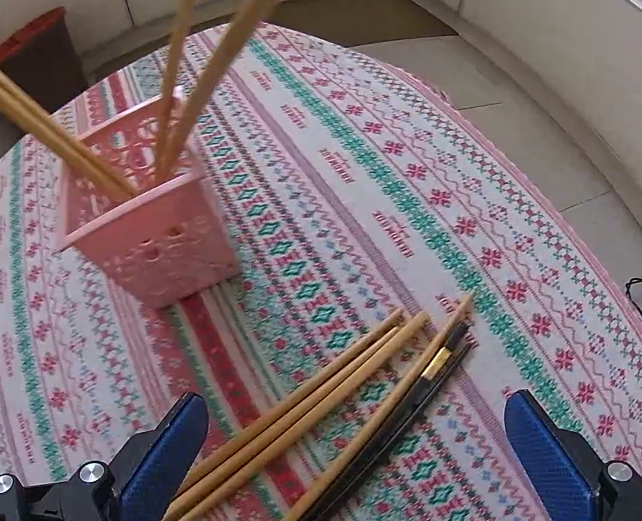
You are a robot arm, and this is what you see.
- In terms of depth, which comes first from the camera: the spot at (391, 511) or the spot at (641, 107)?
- The spot at (391, 511)
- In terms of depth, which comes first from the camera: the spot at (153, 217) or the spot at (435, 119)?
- The spot at (153, 217)
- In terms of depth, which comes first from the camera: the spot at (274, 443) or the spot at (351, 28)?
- The spot at (274, 443)
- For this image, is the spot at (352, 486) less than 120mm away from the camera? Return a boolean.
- False
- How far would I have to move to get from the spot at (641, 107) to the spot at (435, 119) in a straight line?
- Approx. 492mm
